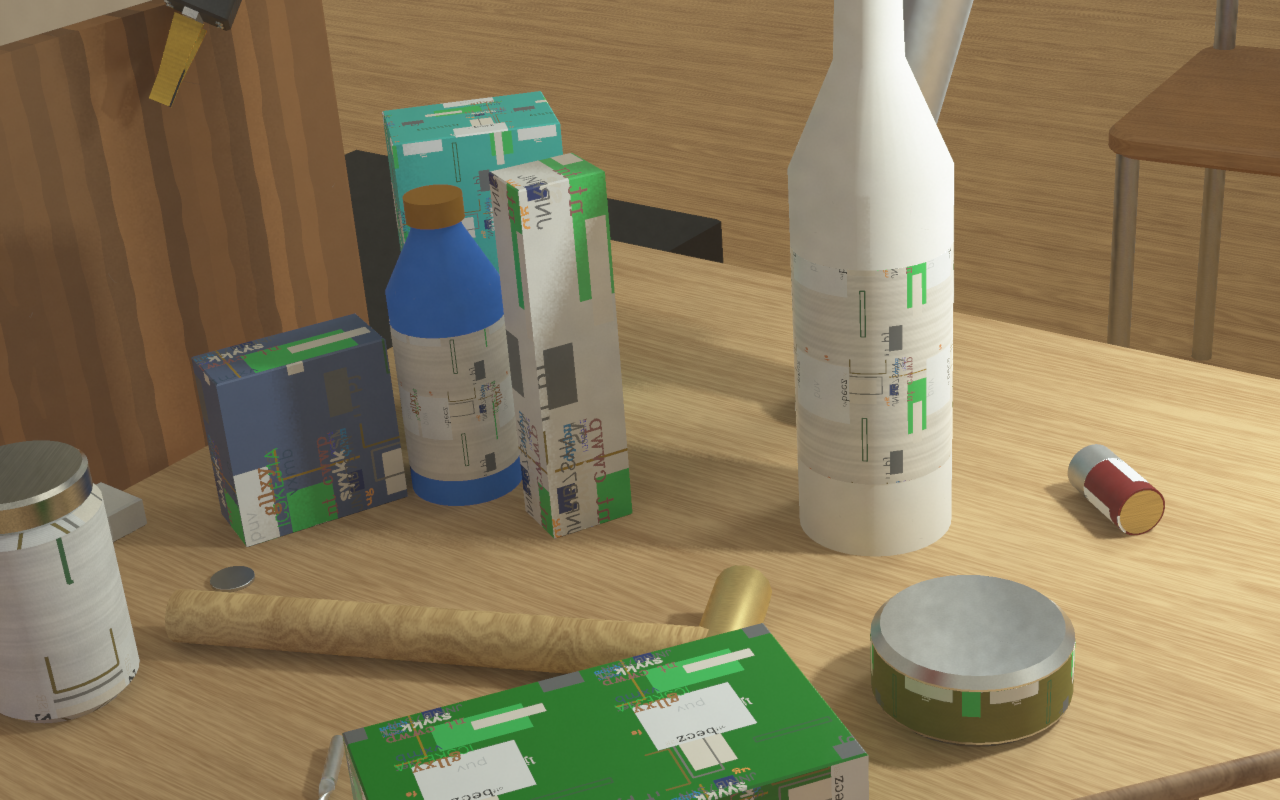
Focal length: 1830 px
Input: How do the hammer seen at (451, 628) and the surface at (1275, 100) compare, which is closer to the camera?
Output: hammer seen at (451, 628)
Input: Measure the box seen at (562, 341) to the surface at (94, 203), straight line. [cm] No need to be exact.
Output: 52
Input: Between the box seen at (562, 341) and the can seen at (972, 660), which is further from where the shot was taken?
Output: box
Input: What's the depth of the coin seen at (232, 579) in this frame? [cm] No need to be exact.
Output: 91
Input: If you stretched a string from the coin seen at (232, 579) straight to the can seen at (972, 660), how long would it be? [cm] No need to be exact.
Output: 38
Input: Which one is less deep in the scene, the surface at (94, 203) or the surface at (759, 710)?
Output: surface at (759, 710)
